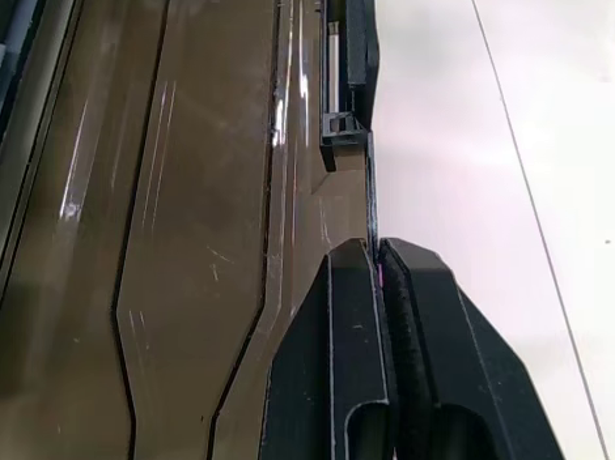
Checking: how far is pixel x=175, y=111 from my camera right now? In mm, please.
172 millimeters or so.

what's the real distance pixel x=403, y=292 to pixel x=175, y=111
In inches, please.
approx 4.8 inches

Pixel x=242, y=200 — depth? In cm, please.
I'd say 16.1 centimeters.

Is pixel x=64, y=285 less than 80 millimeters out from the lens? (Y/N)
N

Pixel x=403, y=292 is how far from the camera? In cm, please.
Close to 7.5 centimeters.

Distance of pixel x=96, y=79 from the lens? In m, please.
The camera is 0.171 meters from pixel x=96, y=79.

